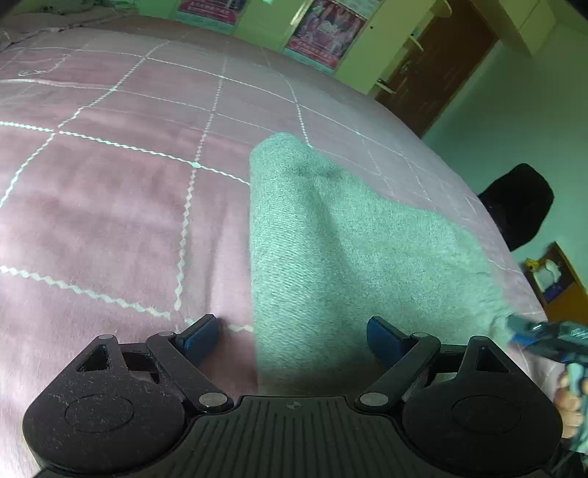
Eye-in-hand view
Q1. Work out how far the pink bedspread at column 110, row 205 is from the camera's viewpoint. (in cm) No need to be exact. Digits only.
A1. 17

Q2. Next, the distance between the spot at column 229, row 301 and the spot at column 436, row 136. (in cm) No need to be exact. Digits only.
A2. 324

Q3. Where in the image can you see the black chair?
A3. column 518, row 205

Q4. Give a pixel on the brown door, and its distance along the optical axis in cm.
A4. column 434, row 70, 203cm

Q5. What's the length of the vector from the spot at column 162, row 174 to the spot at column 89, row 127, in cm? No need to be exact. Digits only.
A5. 11

